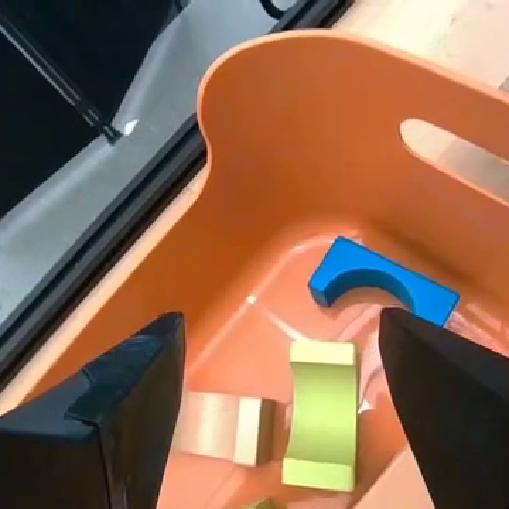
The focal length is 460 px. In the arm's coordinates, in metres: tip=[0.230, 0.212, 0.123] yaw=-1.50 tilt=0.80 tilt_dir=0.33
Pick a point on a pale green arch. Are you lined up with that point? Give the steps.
Pale green arch: at (324, 417)
Where the gripper would land, going straight down: (322, 395)
Offset right in the picture ≈ 0.000 m
Offset up in the picture ≈ -0.009 m
Picture right, in the arm's axes = (cos(yaw), sin(yaw)) = (cos(-1.50), sin(-1.50)) = (0.071, -0.997)
Picture up, in the arm's axes = (-sin(yaw), cos(yaw)) = (0.997, 0.071)
Move = offset right · picture right + offset up · picture up = 0.000 · (0.071, -0.997) + (-0.009) · (0.997, 0.071) = (-0.009, -0.001) m
Goal = tip + move = (0.230, 0.212) + (-0.009, -0.001) = (0.221, 0.211) m
Length of the move = √((-0.009)² + (-0.001)²) = 0.009 m
Lined up (within 0.02 m)? 0.009 < 0.02, so yes
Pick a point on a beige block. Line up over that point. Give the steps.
Beige block: at (225, 424)
Where the gripper would land, going straight down: (322, 395)
Offset right in the picture ≈ -0.045 m
Offset up in the picture ≈ -0.011 m
Picture right, in the arm's axes = (cos(yaw), sin(yaw)) = (cos(-1.50), sin(-1.50)) = (0.071, -0.997)
Picture up, in the arm's axes = (-sin(yaw), cos(yaw)) = (0.997, 0.071)
Move = offset right · picture right + offset up · picture up = -0.045 · (0.071, -0.997) + (-0.011) · (0.997, 0.071) = (-0.014, 0.044) m
Goal = tip + move = (0.230, 0.212) + (-0.014, 0.044) = (0.216, 0.256) m
Length of the move = √((-0.014)² + 0.044²) = 0.046 m
Lined up before the move (within 0.02 m)? 0.046 ≥ 0.02, so no
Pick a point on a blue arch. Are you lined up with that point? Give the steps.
Blue arch: at (382, 283)
Where the gripper would land, going straight down: (322, 395)
Offset right in the picture ≈ 0.032 m
Offset up in the picture ≈ 0.051 m
Picture right, in the arm's axes = (cos(yaw), sin(yaw)) = (cos(-1.50), sin(-1.50)) = (0.071, -0.997)
Picture up, in the arm's axes = (-sin(yaw), cos(yaw)) = (0.997, 0.071)
Move = offset right · picture right + offset up · picture up = 0.032 · (0.071, -0.997) + 0.051 · (0.997, 0.071) = (0.053, -0.028) m
Goal = tip + move = (0.230, 0.212) + (0.053, -0.028) = (0.283, 0.184) m
Length of the move = √(0.053² + (-0.028)²) = 0.060 m
Lined up (within 0.02 m)? 0.060 ≥ 0.02, so no
